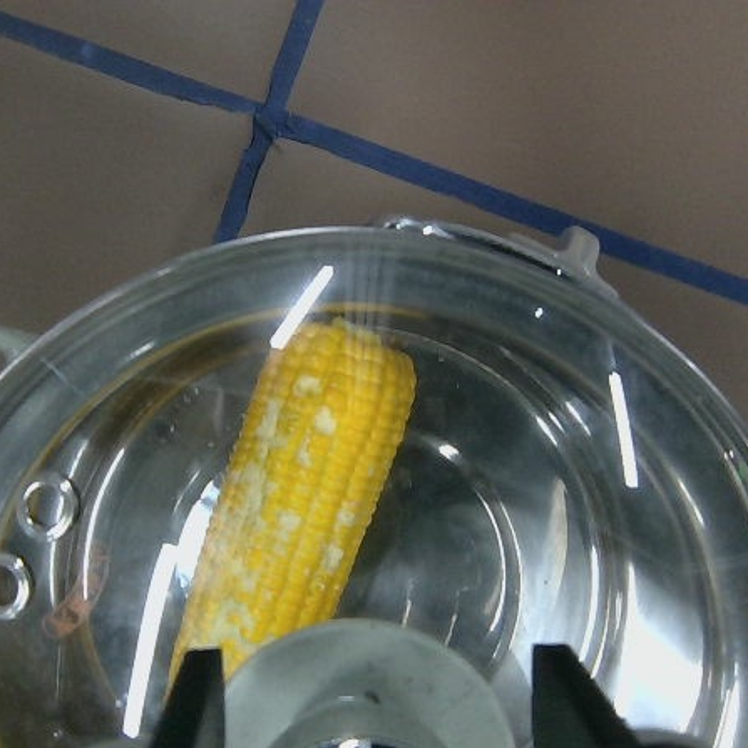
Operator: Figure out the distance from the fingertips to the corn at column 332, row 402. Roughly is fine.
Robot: 0.09 metres.
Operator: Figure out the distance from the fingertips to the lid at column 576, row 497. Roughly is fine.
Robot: 0.13 metres.
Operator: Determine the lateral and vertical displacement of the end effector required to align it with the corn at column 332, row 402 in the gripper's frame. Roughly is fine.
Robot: Left 0.01 metres; up 0.05 metres.
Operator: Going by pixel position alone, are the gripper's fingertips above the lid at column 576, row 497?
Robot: No.
